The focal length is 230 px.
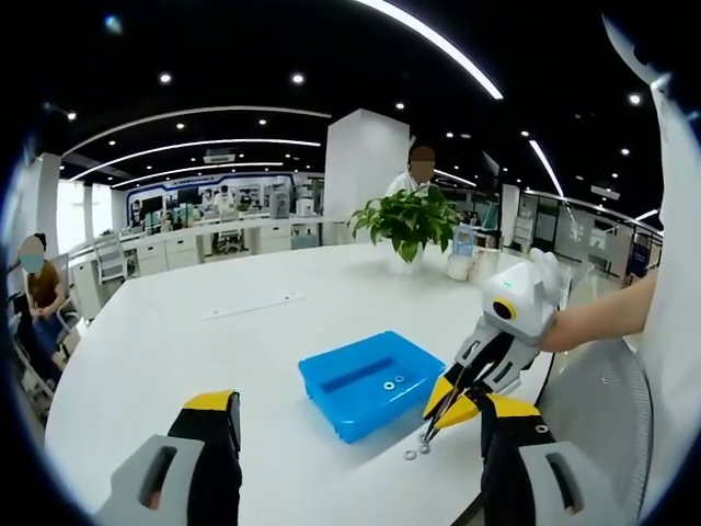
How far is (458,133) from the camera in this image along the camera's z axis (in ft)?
10.52

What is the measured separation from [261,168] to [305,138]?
1437 mm

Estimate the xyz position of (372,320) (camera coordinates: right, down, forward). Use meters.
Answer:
(0.021, 0.082, 0.513)

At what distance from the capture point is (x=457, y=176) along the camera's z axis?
4.77 metres

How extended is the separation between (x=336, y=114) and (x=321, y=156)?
6.622 ft

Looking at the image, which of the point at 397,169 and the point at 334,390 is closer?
the point at 334,390

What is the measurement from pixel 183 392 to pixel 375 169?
10.608 ft

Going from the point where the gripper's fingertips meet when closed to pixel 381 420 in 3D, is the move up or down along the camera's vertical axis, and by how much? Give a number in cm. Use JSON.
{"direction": "down", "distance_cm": 10.4}

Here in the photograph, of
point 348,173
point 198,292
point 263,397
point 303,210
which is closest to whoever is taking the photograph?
point 263,397

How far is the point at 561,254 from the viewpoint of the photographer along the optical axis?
4.00 metres

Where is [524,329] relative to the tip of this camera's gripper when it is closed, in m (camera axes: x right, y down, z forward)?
(0.145, -0.017, 0.057)

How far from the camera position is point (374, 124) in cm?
268.0

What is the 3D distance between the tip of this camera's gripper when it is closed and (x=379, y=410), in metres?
0.14

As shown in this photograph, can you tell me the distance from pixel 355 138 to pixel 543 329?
328.1 centimetres

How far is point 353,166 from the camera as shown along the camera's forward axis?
284.9cm

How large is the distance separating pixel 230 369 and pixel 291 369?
0.11 m

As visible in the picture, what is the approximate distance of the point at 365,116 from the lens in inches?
101.53

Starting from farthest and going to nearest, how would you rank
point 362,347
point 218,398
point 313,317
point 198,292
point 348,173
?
point 348,173 > point 198,292 > point 313,317 > point 362,347 > point 218,398

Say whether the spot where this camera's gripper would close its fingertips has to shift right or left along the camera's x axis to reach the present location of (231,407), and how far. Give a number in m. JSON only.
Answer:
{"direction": "left", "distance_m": 0.063}

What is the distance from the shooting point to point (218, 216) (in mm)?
4153

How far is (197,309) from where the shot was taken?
488mm

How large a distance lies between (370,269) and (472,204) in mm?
5027

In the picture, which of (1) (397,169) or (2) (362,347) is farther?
(1) (397,169)

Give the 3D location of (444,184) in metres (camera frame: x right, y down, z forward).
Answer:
(1.902, -2.342, 4.844)

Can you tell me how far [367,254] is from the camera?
1.10m

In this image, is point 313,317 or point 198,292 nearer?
point 313,317

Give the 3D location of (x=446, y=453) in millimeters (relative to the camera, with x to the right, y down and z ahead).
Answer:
(98, 199, 205)
